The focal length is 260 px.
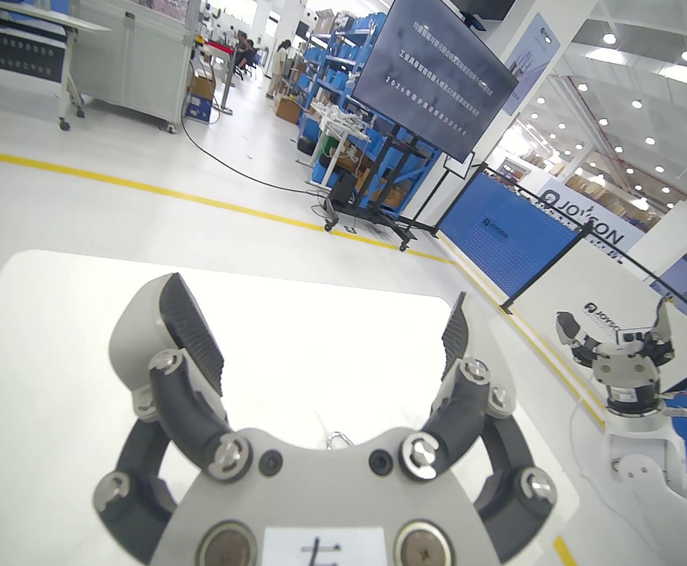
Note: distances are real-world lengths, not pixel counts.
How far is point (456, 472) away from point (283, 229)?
195.1 cm

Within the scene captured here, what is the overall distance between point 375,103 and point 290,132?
3.38 metres

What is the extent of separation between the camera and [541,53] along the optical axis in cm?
251.6

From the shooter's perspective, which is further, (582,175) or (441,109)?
(582,175)

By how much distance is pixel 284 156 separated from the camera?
140.41 inches

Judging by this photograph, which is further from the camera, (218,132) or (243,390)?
(218,132)

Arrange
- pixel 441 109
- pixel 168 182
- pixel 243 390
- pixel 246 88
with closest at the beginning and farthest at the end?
1. pixel 243 390
2. pixel 168 182
3. pixel 441 109
4. pixel 246 88

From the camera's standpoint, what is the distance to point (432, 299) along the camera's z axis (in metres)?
0.83

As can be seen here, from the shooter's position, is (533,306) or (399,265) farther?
(533,306)

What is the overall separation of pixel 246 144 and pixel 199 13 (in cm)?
133.6

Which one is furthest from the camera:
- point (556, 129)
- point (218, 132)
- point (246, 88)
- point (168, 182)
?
point (246, 88)

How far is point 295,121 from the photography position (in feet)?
18.68

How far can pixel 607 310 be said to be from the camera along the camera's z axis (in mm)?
2254

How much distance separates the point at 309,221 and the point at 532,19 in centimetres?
286.2

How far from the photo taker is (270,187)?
2.56 meters

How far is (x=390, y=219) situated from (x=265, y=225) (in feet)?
4.98

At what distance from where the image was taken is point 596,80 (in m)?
3.80

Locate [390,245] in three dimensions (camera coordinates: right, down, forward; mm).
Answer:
(509, -412, 2865)

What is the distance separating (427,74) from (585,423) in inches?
120.63

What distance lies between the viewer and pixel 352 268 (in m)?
2.15

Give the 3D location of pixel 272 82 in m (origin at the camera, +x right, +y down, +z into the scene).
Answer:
(-1.780, -5.017, 6.265)

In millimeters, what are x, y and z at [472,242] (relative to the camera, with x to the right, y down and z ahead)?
(1655, -515, 3393)

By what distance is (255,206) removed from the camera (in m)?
2.16
